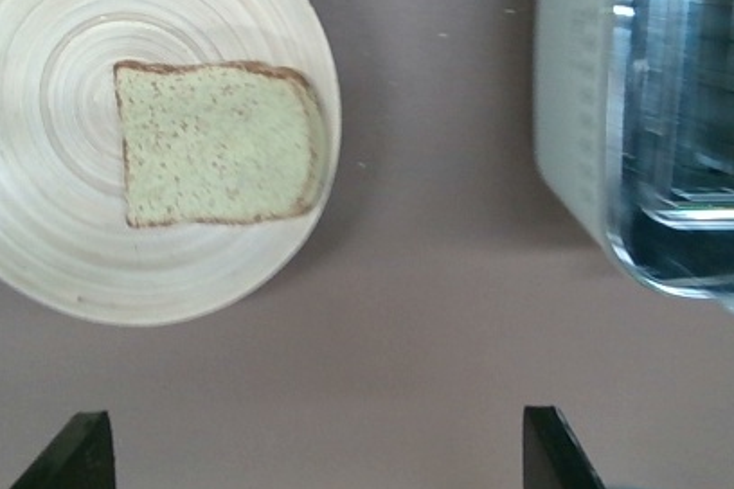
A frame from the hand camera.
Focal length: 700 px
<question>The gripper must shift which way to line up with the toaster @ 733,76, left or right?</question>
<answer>I'd say right.</answer>
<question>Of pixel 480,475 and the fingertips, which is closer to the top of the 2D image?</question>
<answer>The fingertips are nearer the top of the 2D image than pixel 480,475.</answer>
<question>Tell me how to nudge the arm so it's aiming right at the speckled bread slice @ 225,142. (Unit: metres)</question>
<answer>The move is 0.08 m to the left and 0.04 m up.</answer>
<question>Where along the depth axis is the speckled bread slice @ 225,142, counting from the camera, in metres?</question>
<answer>Somewhere near 0.47 m.</answer>
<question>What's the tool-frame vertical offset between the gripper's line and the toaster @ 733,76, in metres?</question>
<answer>Roughly 0.08 m up.</answer>
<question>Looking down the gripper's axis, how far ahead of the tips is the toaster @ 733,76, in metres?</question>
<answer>0.18 m more.</answer>
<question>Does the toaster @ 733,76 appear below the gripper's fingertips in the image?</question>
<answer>No.</answer>
